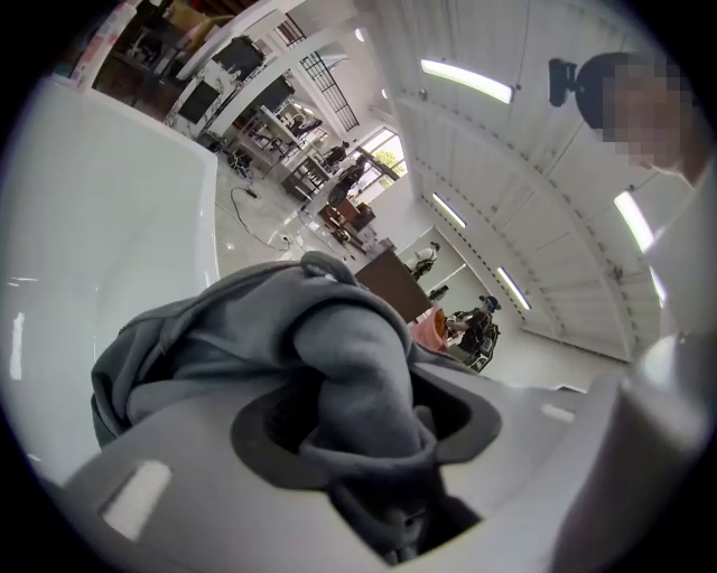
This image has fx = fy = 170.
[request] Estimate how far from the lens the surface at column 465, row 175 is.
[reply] about 265.6 cm
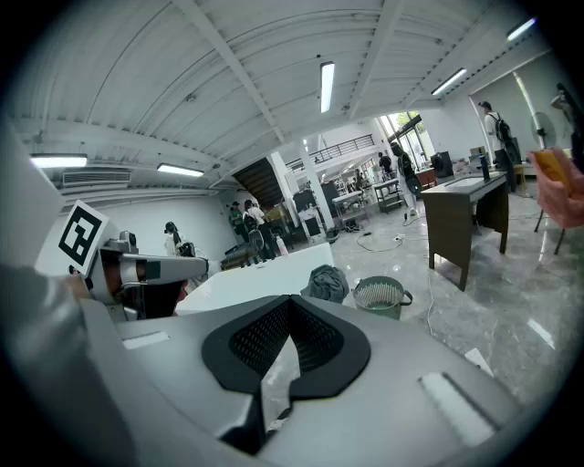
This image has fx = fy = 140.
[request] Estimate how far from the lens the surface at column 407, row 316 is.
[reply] about 71.5 cm
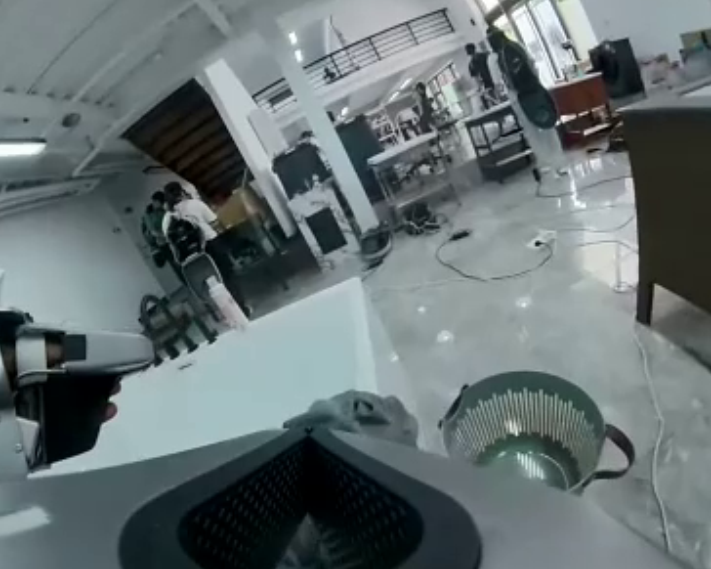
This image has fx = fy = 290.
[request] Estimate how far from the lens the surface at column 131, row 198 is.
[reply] about 410.2 cm
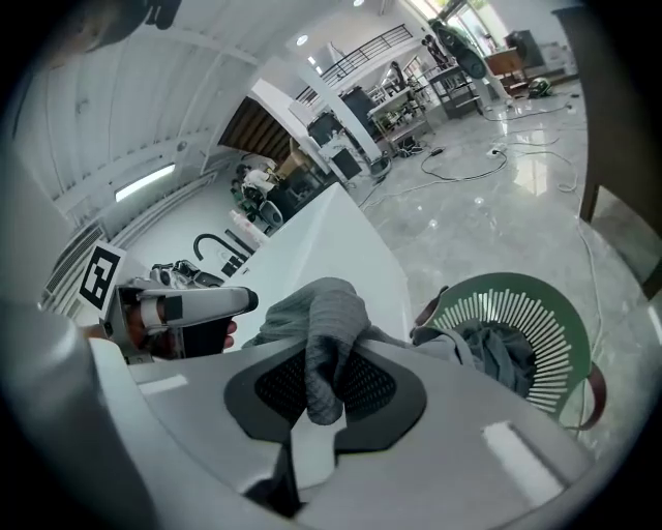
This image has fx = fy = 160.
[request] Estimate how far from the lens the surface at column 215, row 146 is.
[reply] about 251.4 cm
